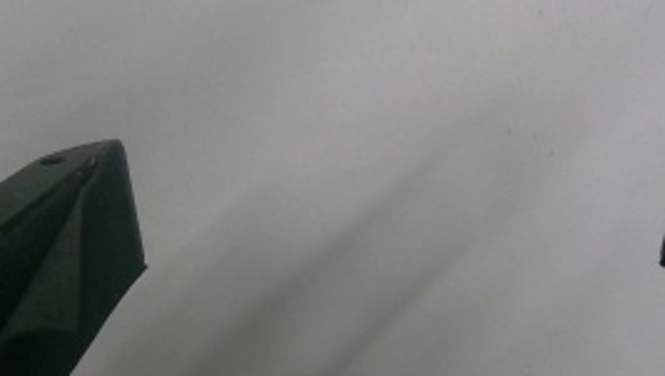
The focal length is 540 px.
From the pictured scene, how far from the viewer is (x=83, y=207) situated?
75 mm

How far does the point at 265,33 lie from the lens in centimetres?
13.1

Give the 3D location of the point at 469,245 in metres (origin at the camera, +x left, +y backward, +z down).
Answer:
(-0.036, -0.137, 0.015)

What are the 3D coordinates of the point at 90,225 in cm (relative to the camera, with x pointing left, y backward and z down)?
(3.3, -7.7, 0.5)

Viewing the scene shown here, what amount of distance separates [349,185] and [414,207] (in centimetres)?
1.7

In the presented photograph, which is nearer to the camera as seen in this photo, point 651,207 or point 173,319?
point 173,319

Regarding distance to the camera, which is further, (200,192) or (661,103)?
(661,103)

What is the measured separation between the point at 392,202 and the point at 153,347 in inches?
2.53

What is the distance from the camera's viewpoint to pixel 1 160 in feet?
0.396

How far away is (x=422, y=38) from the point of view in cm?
13.7

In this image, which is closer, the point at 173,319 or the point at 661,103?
the point at 173,319

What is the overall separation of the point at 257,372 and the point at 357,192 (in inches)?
1.90

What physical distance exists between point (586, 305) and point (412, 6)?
93 millimetres

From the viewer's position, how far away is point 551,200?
0.465 ft

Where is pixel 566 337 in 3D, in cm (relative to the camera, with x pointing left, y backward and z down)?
(-6.3, -14.1, 4.1)

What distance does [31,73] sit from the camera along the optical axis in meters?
0.122

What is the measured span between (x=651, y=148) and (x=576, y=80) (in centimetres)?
3.0

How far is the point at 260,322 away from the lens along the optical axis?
0.420 ft

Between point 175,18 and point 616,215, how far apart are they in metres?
0.125

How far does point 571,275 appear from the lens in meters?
0.142

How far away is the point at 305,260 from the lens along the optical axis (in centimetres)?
13.0
